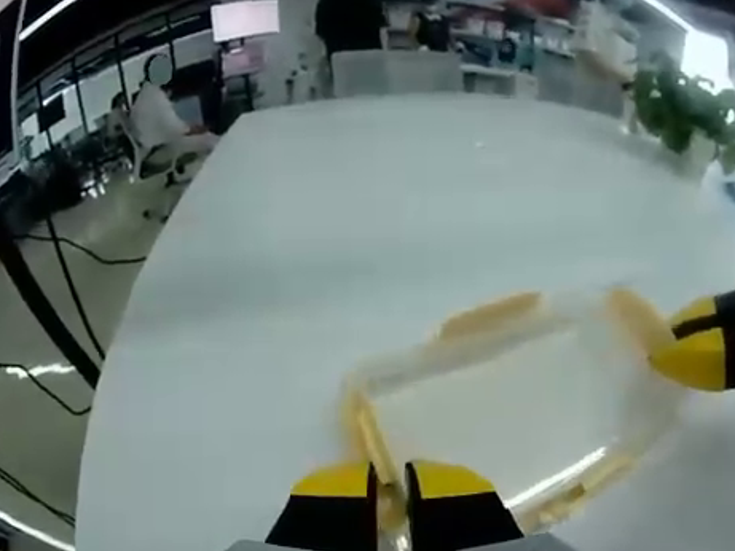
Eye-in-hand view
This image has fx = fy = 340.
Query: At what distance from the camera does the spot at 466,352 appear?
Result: Roughly 188 mm.
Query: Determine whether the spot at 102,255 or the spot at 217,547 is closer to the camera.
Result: The spot at 217,547.
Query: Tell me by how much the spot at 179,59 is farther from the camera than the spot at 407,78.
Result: Roughly 2309 mm.
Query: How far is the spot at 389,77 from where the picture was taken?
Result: Roughly 938 mm.
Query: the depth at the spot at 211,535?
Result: Roughly 115 mm.
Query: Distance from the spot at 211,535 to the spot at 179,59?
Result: Roughly 4975 mm.
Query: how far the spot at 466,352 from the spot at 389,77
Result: Roughly 1009 mm.
